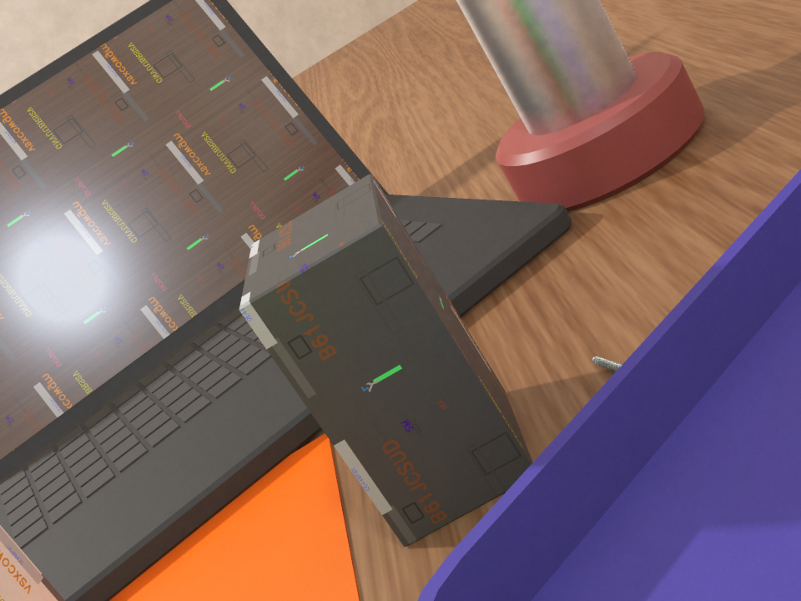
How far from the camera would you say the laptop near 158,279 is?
Around 25.9 in.
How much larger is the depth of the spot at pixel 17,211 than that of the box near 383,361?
Around 12.6 in.
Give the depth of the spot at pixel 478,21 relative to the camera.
Around 20.4 in.
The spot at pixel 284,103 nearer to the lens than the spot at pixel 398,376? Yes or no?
No.
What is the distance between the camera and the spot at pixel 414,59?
Around 45.2 in.
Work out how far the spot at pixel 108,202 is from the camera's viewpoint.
Around 26.1 in.
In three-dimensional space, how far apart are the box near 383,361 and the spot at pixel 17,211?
Around 15.7 in.
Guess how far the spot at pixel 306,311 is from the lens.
Around 12.8 in.
